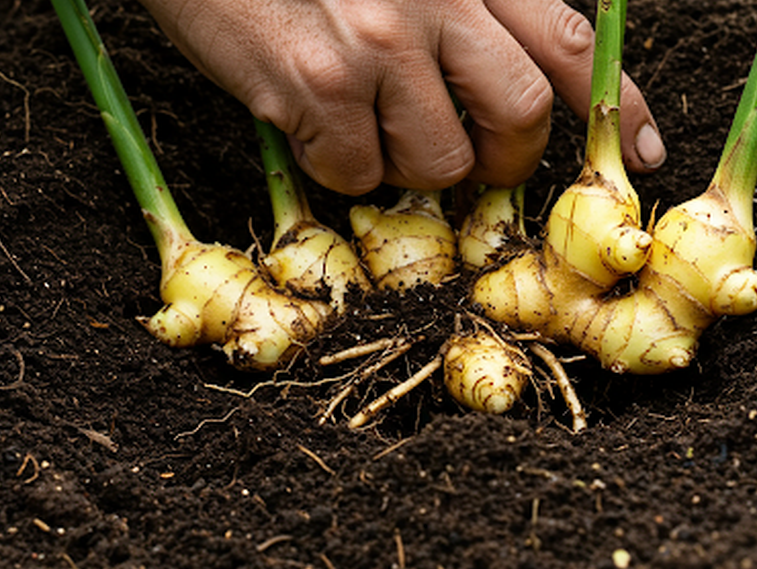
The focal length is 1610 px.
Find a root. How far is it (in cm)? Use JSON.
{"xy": [395, 394], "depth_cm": 49.4}
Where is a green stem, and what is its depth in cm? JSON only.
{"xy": [107, 86], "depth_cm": 54.6}
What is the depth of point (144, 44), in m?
0.60
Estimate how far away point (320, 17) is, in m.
0.48
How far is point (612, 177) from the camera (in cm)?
50.9
